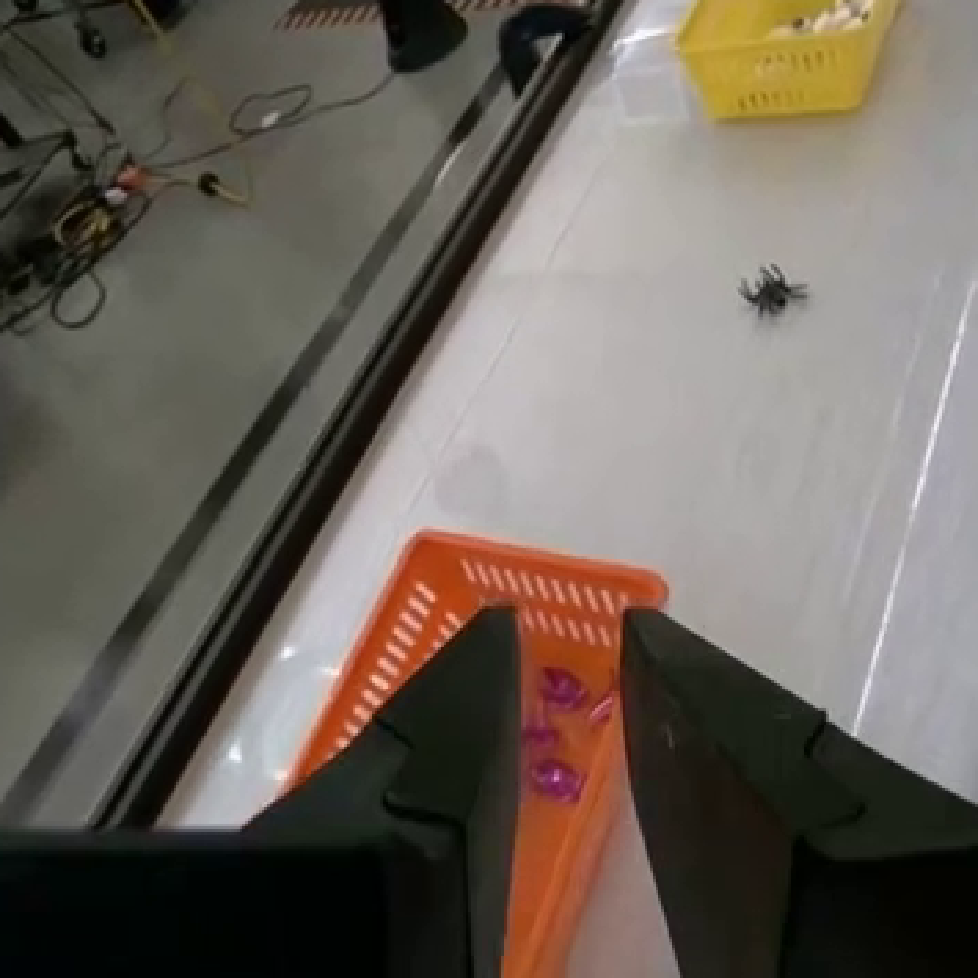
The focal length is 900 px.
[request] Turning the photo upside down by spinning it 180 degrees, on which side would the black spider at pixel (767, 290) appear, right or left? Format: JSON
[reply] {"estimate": "left"}
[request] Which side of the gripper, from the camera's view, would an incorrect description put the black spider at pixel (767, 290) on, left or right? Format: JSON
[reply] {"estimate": "left"}
